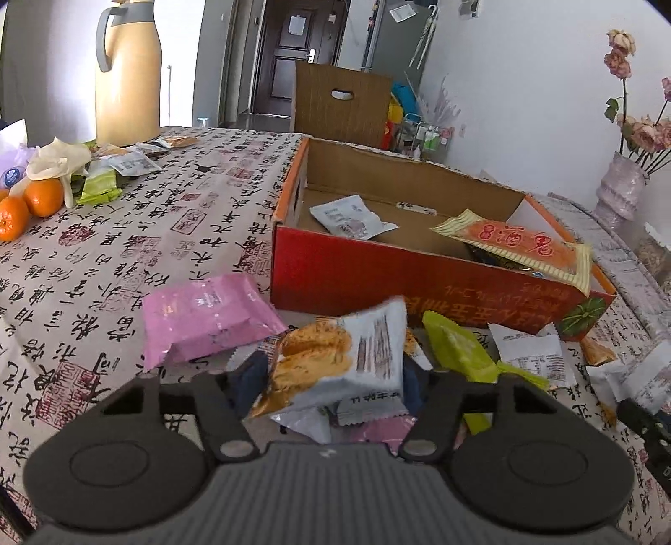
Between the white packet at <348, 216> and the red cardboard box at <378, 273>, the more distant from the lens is the white packet.
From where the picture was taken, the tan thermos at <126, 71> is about 37.1 cm away.
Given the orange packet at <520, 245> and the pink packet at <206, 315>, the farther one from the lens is the orange packet.
